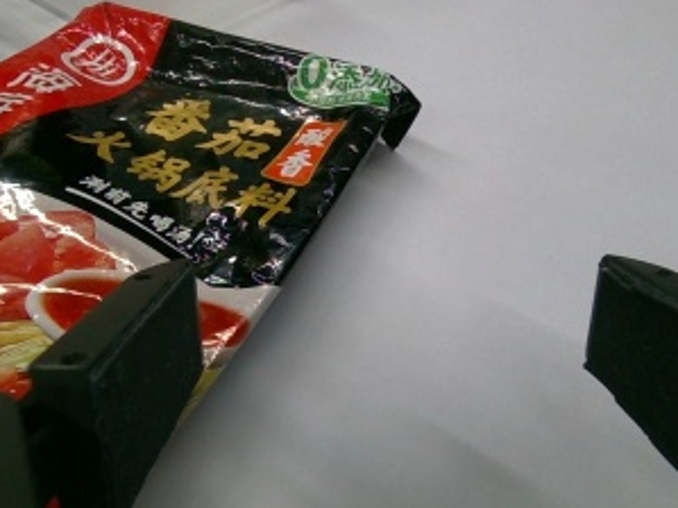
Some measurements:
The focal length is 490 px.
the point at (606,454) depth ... 125 mm
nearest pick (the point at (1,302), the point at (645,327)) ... the point at (645,327)
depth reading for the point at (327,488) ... 119 mm
